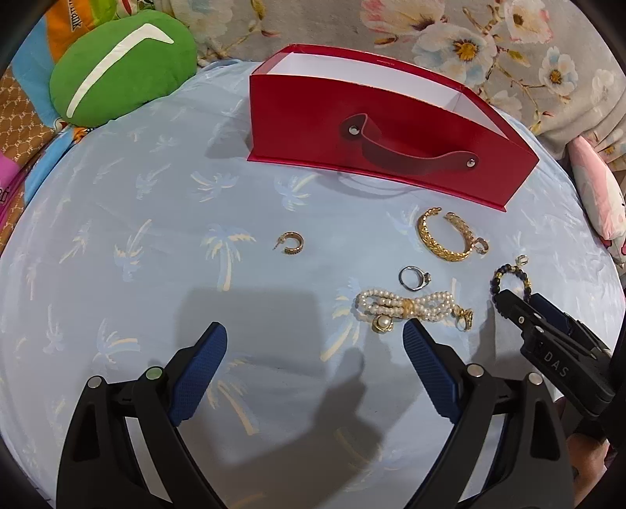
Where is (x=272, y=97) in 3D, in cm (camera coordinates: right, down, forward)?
(-3.5, -13.4, 17.2)

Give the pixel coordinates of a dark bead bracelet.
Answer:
(496, 280)

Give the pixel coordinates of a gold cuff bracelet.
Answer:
[429, 241]

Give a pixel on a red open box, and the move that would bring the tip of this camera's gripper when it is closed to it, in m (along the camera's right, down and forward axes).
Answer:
[313,118], offset (0.001, -0.154, 0.058)

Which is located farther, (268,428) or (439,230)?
(439,230)

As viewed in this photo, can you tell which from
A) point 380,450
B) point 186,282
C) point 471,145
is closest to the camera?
point 380,450

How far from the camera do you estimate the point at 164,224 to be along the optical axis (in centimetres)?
17.6

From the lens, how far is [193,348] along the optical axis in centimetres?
8.2

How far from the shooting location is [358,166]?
0.750 feet

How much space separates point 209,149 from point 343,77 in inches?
10.67

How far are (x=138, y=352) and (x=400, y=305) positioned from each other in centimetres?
17.8

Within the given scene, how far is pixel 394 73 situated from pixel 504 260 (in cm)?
34.5

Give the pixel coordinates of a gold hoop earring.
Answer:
(292, 243)

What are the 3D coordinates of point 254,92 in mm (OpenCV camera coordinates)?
(-50, -138, 168)

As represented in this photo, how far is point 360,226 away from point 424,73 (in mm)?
350

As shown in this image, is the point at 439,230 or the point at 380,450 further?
the point at 439,230

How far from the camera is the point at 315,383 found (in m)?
0.127

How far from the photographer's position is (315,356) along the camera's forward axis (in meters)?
0.136

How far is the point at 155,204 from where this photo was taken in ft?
0.612

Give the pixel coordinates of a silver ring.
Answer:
(415, 279)

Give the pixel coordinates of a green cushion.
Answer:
(121, 67)

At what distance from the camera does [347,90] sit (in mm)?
163

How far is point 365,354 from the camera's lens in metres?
0.139
